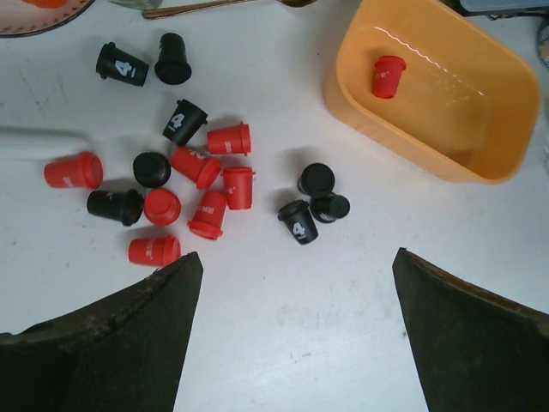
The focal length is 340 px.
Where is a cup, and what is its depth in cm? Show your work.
Position in the image: (81, 171)
Edges: (73, 156), (73, 186)
Apparent span = 186 - 156 = 30 px
True span ~ 2.8 cm
Depth = focal length * true span / apparent span = 340 * 2.8 / 30 = 31.7 cm
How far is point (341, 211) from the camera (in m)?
0.35
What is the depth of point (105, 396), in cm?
7.3
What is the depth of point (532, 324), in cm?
6.6
